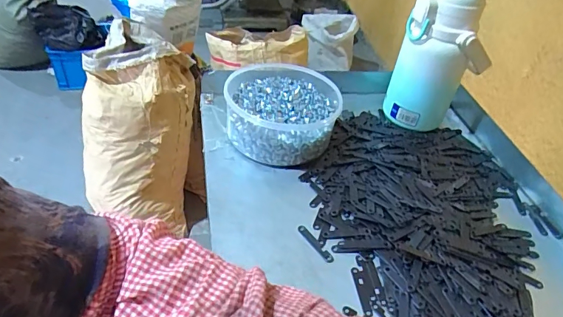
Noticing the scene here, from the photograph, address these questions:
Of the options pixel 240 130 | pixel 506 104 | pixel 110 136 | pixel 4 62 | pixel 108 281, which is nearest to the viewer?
pixel 108 281

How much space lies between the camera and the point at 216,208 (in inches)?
18.17

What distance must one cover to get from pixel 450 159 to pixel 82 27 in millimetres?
1850

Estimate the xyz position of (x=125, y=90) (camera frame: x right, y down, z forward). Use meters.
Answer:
(-0.432, -0.189, 1.149)

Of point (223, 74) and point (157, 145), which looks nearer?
point (223, 74)

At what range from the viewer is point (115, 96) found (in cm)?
114.5

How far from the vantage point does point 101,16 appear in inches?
84.68

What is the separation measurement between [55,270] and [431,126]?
53.7 centimetres

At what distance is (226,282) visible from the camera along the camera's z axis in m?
0.29

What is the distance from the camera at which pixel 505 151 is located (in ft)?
1.94

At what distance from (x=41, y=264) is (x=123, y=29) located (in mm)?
1210

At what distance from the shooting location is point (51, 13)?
189.4 cm

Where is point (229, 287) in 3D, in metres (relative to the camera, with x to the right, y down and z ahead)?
(-0.036, 0.088, 0.282)

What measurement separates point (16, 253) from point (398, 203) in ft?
1.23

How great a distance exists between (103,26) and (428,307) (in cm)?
218.5

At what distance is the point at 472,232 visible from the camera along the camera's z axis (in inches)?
17.66

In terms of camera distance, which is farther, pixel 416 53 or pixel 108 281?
pixel 416 53

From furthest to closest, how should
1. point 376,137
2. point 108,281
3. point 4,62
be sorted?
point 4,62
point 376,137
point 108,281

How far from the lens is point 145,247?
28.2cm

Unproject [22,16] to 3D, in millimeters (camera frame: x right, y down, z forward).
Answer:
(-1204, -659, 1921)

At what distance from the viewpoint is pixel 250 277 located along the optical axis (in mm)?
292

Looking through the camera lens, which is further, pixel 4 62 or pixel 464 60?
pixel 4 62

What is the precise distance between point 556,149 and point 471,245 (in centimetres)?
117.7
